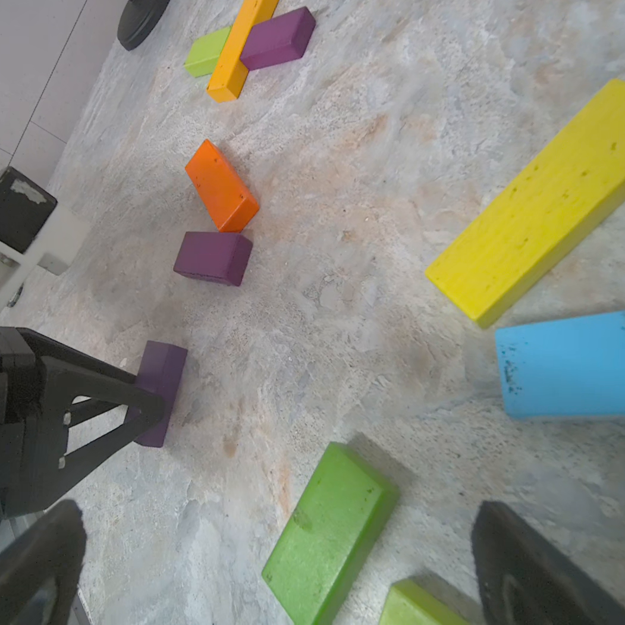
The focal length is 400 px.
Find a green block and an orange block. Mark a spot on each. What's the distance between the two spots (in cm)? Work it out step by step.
Green block: pixel (326, 528), depth ≈ 16.0 cm
Orange block: pixel (222, 186), depth ≈ 28.3 cm
Difference in the image plane ≈ 16.7 cm
Depth difference = 28.3 - 16.0 = 12.3 cm
Straight-line distance = √(difference in the image plane² + depth difference²) = √(16.7² + 12.3²) = 20.7 cm
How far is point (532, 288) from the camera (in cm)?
15.1
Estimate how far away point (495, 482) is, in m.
0.14
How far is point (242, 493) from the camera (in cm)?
20.7
